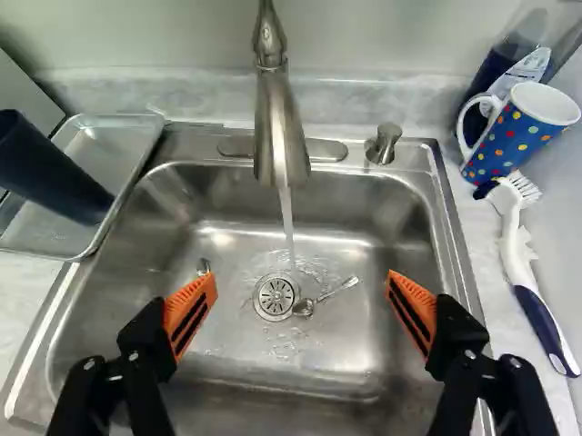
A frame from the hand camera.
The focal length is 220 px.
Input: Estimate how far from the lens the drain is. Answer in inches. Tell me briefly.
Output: The depth is 20.3 in.
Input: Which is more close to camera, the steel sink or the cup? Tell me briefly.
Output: The cup, by the look of it.
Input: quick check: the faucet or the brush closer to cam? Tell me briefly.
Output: Closer: the faucet
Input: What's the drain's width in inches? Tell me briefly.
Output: Something like 3.8 in.
